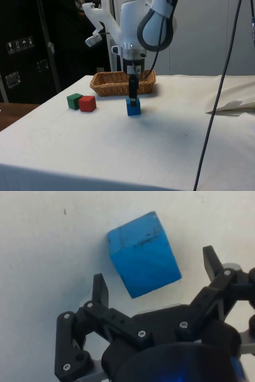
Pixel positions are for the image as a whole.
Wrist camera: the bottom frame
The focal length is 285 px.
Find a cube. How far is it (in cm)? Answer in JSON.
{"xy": [144, 254], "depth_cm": 23.3}
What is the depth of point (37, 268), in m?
0.294
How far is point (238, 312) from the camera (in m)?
0.341
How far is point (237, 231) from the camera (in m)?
0.283
